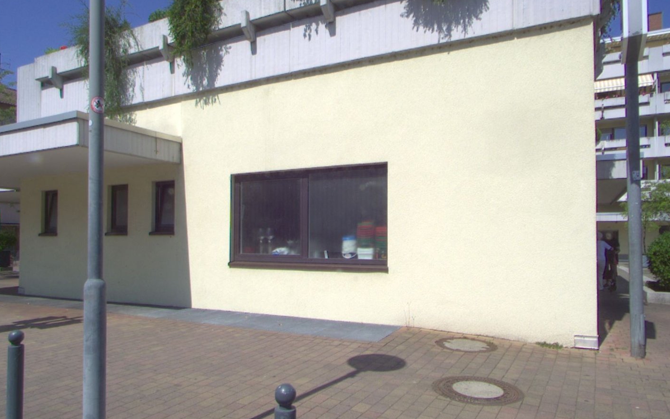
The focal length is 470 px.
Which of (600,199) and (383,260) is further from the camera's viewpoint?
(383,260)

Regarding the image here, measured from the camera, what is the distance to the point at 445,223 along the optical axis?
6.52 m

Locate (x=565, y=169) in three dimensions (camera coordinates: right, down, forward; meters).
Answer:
(2.86, -0.47, 5.90)

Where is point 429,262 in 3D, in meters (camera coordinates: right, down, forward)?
(1.33, 0.71, 6.58)

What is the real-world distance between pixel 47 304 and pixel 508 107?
8915 mm

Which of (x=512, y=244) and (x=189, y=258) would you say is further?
(x=189, y=258)

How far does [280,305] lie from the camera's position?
300 inches

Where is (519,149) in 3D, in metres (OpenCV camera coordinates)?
(2.38, -0.74, 6.13)

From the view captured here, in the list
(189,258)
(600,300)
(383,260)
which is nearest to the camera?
(600,300)

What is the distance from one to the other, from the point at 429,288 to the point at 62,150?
20.7ft

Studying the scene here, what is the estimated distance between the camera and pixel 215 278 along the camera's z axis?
830cm

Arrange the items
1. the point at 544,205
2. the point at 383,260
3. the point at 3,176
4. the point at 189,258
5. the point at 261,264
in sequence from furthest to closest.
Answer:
the point at 3,176 > the point at 189,258 > the point at 261,264 > the point at 383,260 > the point at 544,205

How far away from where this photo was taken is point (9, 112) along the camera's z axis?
745 inches

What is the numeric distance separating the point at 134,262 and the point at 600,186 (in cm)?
818

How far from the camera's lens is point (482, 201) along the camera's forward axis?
633cm

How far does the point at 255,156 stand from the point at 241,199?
0.81 metres

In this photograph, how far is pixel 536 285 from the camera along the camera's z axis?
19.5 feet

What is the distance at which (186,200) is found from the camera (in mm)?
8714

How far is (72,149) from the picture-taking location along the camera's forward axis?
761 centimetres

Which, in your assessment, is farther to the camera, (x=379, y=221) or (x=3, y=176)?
(x=3, y=176)

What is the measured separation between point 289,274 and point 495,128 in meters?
3.76

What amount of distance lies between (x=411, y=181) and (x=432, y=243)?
2.97 ft

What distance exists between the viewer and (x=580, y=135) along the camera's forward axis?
5.84 meters
